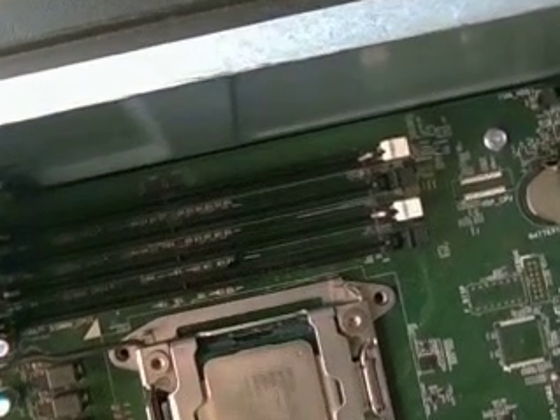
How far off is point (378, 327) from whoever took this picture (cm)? About 24.9 cm.
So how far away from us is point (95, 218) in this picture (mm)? About 245 mm.
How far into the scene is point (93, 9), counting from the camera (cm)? About 9.8 cm.
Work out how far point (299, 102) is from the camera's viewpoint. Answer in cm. About 20.0 cm.
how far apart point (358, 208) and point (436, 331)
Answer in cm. About 5.2 cm.
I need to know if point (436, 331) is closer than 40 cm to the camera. Yes.
